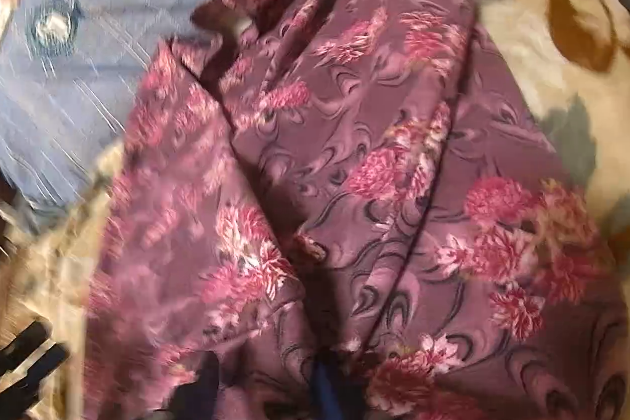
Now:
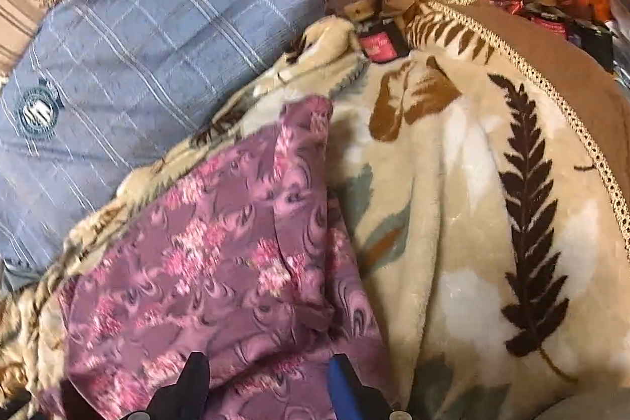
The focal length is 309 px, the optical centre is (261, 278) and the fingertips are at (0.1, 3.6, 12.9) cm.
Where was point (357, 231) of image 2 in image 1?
[588, 200]
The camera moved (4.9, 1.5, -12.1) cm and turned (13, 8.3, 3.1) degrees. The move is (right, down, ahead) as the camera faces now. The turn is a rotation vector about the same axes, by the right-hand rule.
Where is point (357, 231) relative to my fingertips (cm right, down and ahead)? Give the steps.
In image 1: (588, 200)
Lens distortion: too large to triangulate
Depth by eye ≈ 21.1 cm
Right of the camera ≈ 6.9 cm
Down from the camera ≈ -3.4 cm
Offset = (right, down, depth) - fingertips = (6.9, -3.4, 21.1) - (0.1, 3.6, 12.9) = (6.8, -7.0, 8.2) cm
Between the fingers? no
